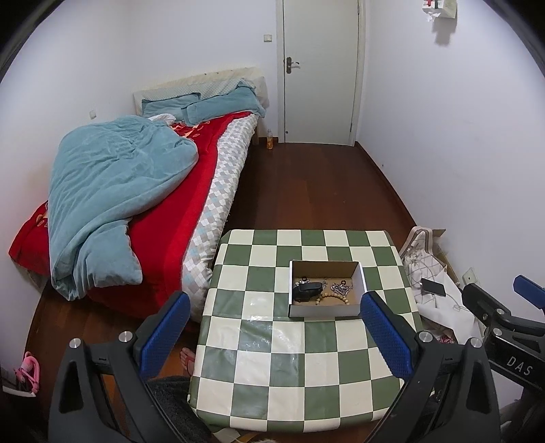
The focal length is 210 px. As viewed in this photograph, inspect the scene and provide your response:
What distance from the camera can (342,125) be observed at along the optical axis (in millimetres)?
2108

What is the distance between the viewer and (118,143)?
0.796 m

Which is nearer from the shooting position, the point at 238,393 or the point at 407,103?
the point at 238,393

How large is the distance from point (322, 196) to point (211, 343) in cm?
134.8

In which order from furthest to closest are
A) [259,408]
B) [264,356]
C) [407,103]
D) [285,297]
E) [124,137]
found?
[407,103], [124,137], [285,297], [264,356], [259,408]

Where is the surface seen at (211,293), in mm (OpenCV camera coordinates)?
(-162, 161, 509)

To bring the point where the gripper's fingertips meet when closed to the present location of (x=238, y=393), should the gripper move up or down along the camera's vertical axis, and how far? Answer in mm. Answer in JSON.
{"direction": "down", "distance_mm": 300}

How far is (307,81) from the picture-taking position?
5.787ft

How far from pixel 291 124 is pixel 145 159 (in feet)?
5.990

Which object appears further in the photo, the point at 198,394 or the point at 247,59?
the point at 247,59

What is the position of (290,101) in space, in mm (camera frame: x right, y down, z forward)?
(177, -1398, 1939)

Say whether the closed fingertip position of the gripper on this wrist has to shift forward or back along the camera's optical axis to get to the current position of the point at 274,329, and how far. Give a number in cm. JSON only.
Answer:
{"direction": "forward", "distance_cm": 31.3}

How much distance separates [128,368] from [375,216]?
154.8cm

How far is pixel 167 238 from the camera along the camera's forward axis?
1.887ft

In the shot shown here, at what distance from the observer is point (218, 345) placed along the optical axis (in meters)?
0.410

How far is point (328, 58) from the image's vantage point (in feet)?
5.076

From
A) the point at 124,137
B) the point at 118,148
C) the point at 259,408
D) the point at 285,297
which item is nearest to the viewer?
the point at 259,408

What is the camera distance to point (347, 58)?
1517mm

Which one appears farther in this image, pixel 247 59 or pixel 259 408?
pixel 247 59

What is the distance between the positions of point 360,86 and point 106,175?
239.8cm

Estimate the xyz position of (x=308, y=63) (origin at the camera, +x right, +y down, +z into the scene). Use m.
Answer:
(0.350, -1.720, 1.610)

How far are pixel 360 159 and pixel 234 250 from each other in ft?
6.373

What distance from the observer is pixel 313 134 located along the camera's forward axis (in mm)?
2219

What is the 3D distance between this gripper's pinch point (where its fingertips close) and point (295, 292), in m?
0.370

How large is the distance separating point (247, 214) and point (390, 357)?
4.447 feet

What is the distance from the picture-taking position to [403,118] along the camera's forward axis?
118.2 centimetres

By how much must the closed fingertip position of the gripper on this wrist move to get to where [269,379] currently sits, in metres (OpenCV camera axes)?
(-0.009, 0.276, 0.227)
